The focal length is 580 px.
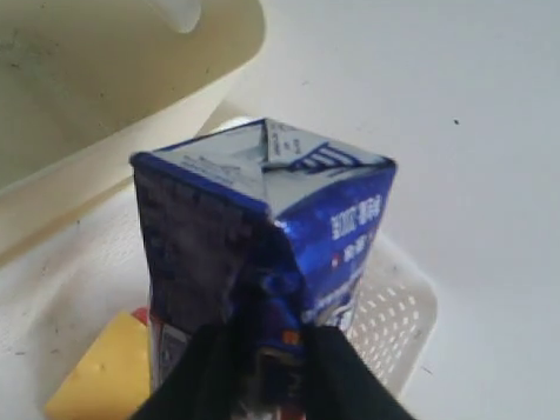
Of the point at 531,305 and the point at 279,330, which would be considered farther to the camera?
the point at 531,305

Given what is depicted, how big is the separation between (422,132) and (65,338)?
196mm

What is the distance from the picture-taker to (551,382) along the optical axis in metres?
0.29

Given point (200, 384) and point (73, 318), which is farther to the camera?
point (73, 318)

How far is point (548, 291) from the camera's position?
0.27 meters

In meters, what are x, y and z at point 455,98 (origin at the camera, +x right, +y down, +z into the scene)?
(0.076, -0.048, 0.253)

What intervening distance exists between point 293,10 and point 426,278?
15.0cm

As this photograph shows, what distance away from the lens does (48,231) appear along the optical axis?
0.21 meters

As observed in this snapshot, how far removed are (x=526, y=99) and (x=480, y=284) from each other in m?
0.10

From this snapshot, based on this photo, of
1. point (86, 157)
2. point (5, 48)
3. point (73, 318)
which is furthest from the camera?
point (5, 48)

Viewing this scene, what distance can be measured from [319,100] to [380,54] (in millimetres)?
40

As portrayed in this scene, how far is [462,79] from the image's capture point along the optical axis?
0.813ft

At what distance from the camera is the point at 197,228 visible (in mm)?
99

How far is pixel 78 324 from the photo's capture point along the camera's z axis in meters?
0.29

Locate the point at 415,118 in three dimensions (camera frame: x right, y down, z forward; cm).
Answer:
(6.2, -4.2, 26.7)

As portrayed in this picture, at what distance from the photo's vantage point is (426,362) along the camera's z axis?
0.33m

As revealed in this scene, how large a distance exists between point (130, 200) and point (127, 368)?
7.0cm

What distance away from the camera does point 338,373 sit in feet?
0.28

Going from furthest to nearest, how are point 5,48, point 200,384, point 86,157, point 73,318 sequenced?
point 5,48
point 73,318
point 86,157
point 200,384

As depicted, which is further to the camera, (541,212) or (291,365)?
(541,212)

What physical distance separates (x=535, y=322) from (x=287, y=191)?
229 millimetres

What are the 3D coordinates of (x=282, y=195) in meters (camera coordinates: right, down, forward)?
(0.000, -0.002, 0.096)

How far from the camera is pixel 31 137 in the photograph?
1.093ft
